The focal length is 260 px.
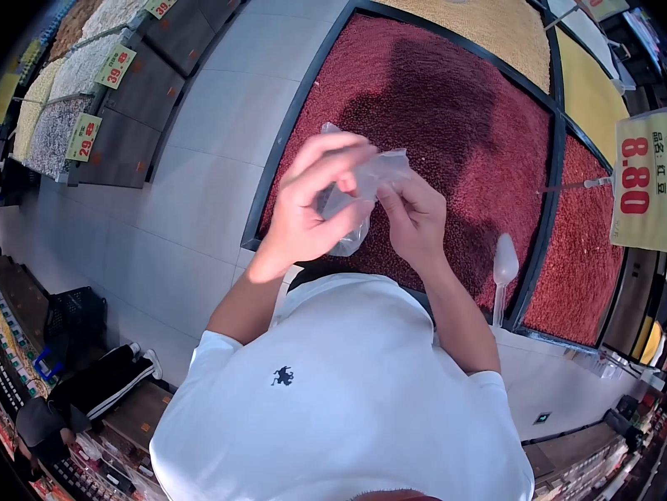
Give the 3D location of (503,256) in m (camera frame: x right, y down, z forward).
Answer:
(0.458, 0.009, 0.581)

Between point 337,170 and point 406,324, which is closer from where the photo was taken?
point 337,170

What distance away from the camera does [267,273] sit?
284 mm

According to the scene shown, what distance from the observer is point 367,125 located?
50.1 cm

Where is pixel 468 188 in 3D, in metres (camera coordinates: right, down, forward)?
(0.288, -0.139, 0.486)

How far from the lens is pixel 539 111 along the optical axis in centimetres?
59.1

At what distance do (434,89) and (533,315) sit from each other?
76.6 cm

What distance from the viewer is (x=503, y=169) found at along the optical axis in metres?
0.538

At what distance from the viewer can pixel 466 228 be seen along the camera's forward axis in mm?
536

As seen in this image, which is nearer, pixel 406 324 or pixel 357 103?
pixel 406 324

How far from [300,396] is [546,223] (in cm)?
82.7

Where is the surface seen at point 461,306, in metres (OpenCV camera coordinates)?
(0.178, 0.076, 0.319)

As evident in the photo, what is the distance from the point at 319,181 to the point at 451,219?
0.405m

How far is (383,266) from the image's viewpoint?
1.945ft

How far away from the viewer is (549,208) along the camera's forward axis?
0.584 metres

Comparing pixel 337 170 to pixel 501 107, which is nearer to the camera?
pixel 337 170

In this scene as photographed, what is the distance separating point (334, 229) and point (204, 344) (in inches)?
10.00

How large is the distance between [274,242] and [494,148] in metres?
0.574

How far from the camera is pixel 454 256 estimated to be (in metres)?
0.555

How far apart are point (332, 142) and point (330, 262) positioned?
39.0cm

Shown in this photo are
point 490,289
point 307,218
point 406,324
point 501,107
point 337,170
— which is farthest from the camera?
point 490,289

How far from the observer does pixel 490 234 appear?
55.6cm

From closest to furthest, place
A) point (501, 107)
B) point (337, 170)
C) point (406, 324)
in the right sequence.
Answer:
point (337, 170) < point (406, 324) < point (501, 107)
